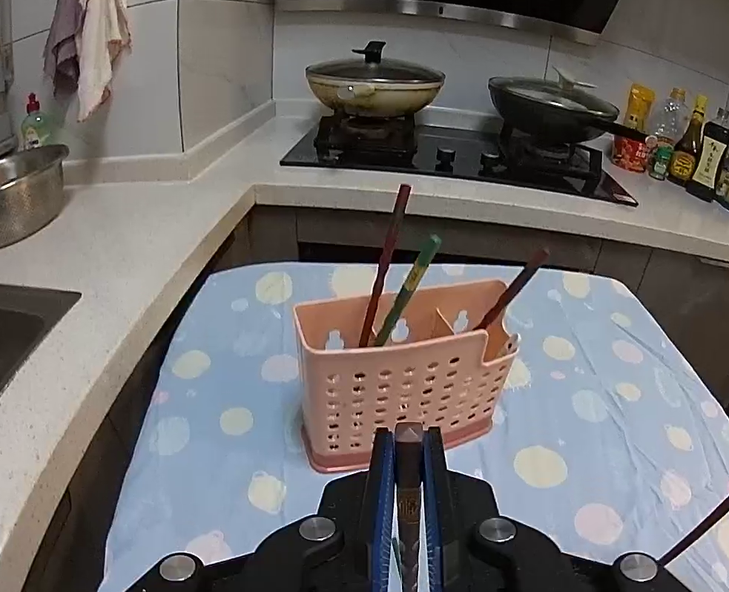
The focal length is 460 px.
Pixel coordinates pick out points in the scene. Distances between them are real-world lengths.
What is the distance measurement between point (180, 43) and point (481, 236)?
66.2 cm

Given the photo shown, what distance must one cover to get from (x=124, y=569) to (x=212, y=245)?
469 mm

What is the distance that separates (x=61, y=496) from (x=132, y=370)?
18.2 cm

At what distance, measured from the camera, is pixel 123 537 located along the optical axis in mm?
308

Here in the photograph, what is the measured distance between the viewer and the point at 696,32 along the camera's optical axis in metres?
0.952

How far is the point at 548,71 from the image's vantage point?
1127mm

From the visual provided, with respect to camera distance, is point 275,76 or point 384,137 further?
point 275,76

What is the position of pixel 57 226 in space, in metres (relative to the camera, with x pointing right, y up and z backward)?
(-0.539, 0.127, -0.660)

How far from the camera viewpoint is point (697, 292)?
2.699ft

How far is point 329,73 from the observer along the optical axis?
2.964 ft

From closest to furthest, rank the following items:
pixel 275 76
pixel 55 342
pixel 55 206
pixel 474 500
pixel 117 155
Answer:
pixel 474 500, pixel 55 342, pixel 55 206, pixel 117 155, pixel 275 76

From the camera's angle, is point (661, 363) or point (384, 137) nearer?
point (661, 363)

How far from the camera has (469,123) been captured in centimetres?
123.1

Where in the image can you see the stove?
[459,152]

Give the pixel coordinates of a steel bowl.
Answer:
[10,196]

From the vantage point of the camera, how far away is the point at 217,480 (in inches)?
14.40

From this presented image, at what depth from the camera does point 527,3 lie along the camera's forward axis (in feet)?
3.142

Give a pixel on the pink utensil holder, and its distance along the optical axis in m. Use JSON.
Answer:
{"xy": [407, 389], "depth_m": 0.344}

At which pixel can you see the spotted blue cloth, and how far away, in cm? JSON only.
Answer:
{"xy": [600, 434], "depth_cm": 42.2}

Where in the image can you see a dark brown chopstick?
[408, 553]

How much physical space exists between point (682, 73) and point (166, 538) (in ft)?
5.323

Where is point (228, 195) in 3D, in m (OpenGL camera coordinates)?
(-0.237, 0.174, -0.752)
